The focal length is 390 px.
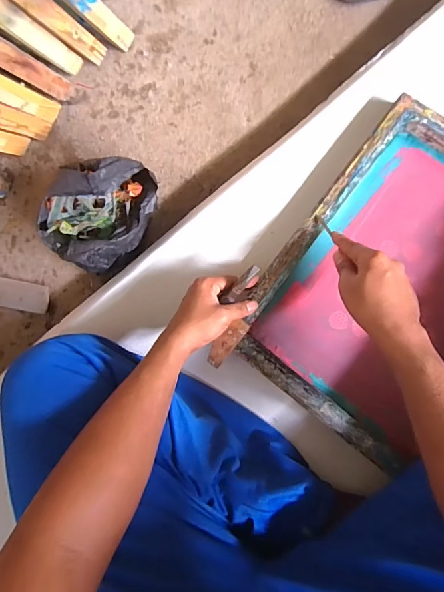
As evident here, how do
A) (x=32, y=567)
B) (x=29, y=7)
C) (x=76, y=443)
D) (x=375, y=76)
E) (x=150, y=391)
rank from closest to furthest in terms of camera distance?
1. (x=32, y=567)
2. (x=76, y=443)
3. (x=150, y=391)
4. (x=29, y=7)
5. (x=375, y=76)

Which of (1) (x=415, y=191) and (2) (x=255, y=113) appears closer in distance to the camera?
(1) (x=415, y=191)

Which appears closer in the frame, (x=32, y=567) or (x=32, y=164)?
(x=32, y=567)

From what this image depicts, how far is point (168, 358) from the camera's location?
1.594 ft

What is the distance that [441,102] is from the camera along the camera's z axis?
583 millimetres

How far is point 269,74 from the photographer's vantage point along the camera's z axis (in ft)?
2.198

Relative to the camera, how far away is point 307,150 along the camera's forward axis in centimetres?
60.3

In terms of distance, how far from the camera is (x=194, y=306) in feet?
1.700

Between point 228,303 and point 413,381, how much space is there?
23.7 centimetres

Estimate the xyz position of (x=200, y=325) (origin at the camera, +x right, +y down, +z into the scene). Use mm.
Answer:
(-28, 34, 507)

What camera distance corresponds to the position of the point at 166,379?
478 mm

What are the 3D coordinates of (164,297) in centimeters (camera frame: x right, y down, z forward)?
(-9.2, -0.1, 62.3)

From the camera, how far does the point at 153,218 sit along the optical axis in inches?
26.78

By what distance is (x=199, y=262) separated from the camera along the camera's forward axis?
61.8 cm

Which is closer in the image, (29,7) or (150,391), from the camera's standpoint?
(150,391)

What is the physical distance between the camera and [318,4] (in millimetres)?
658

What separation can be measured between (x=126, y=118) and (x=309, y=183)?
36.6cm

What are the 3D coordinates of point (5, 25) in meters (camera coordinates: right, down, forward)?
(-0.320, -0.400, 0.520)

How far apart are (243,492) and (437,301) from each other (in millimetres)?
379

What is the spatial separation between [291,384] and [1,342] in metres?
0.514

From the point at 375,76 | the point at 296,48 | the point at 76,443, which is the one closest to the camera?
the point at 76,443

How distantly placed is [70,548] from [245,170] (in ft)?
1.713

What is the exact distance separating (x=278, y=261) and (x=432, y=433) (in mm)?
276
